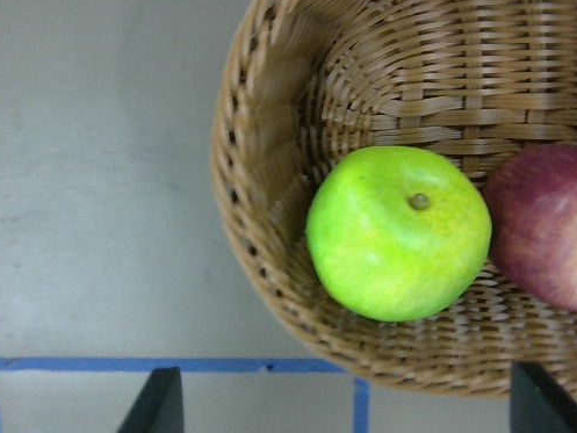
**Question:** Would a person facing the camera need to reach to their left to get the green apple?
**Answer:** Yes

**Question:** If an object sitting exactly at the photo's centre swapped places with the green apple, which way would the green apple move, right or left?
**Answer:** Left

